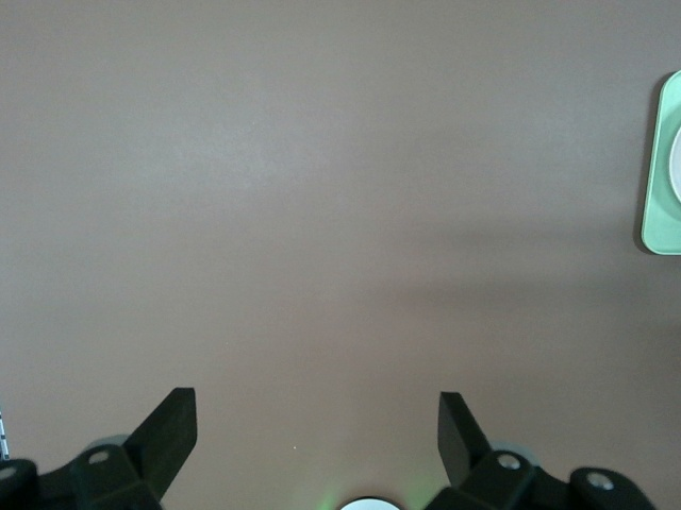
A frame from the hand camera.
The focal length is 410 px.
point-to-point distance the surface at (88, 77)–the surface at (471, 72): 57.0 centimeters
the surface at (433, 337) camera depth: 66.0 centimeters
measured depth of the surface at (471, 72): 59.4 centimeters
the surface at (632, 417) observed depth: 66.8 centimeters
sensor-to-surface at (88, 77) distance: 61.6 centimeters
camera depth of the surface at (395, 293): 65.1 centimeters
